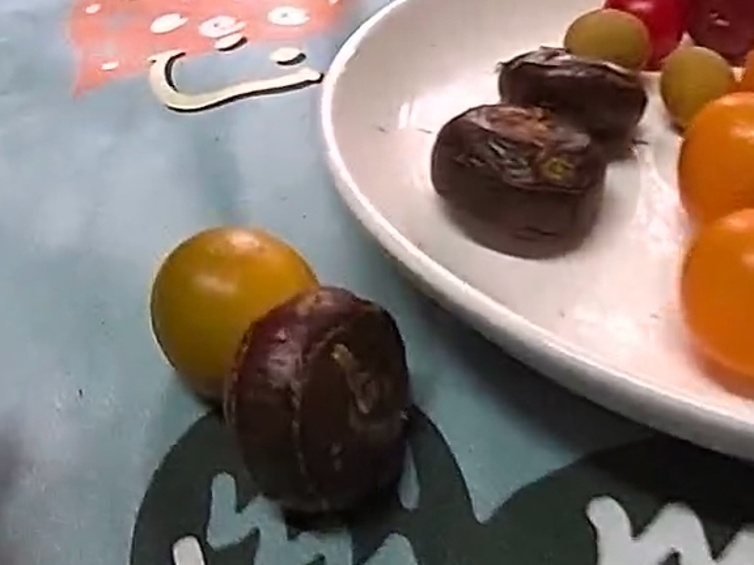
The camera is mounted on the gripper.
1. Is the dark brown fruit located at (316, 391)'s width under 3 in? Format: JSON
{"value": true}
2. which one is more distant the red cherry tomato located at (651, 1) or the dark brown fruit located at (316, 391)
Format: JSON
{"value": "red cherry tomato"}
